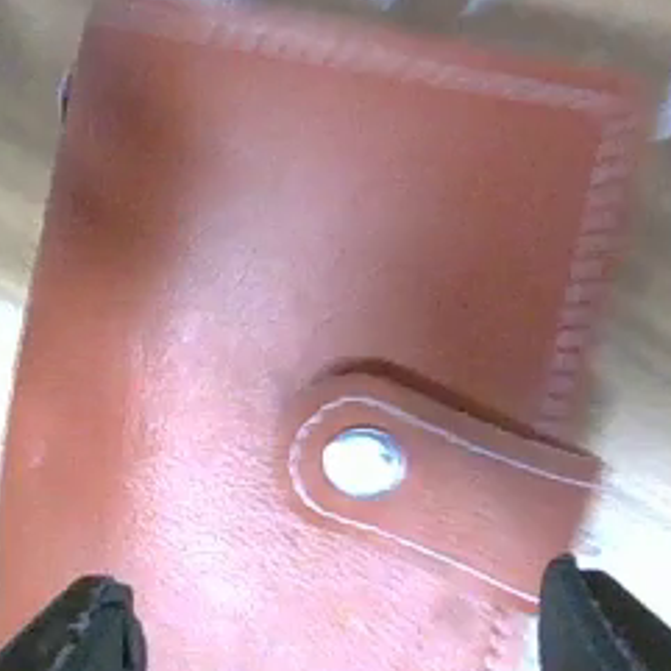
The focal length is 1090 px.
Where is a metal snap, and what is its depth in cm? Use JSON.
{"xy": [363, 458], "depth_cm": 13.6}
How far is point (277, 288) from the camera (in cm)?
14.1
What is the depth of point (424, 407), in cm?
13.5
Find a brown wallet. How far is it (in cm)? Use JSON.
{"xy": [329, 235], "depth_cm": 14.0}
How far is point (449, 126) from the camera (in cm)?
13.8
